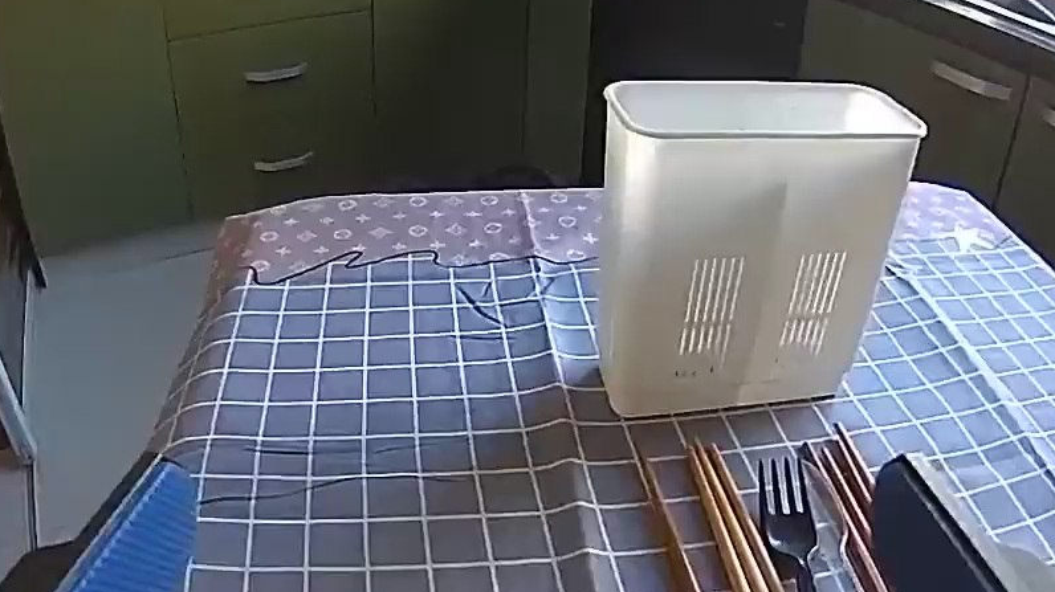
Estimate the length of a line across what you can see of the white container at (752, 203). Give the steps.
True size ≈ 16.9 cm
Opposite edges: (754, 403), (766, 82)
Size in pixels = sqrt((766 - 754)^2 + (403 - 82)^2) = 321 px
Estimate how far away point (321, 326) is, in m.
0.487
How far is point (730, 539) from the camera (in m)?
0.351
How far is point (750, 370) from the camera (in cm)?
40.9
